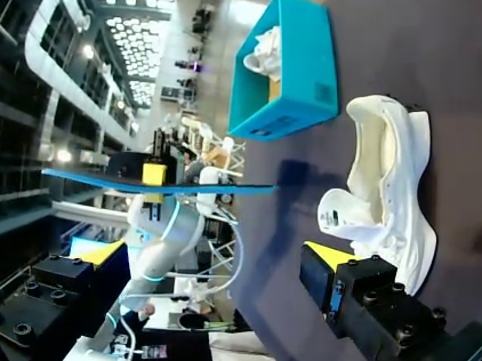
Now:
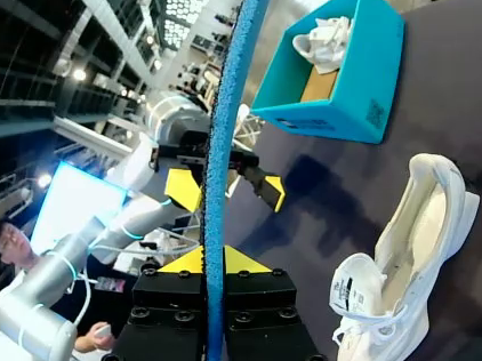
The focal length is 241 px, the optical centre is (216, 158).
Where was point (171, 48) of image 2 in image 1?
[143, 107]
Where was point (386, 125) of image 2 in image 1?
[337, 97]
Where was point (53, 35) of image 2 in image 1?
[28, 123]
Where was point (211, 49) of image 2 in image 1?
[181, 96]
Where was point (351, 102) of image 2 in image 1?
[297, 90]
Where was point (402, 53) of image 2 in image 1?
[331, 34]
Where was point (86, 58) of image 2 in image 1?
[66, 139]
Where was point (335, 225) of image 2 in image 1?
hidden
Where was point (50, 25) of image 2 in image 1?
[23, 114]
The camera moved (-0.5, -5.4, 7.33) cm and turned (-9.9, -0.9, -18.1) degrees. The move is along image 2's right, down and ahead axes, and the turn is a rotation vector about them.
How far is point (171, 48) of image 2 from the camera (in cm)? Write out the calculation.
In image 1: (143, 107)
Lens distortion: too large to triangulate
Estimated depth ~ 761.4 cm
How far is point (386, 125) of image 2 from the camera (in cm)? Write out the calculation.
In image 1: (337, 97)
Lens distortion: too large to triangulate
Estimated depth ~ 35.1 cm
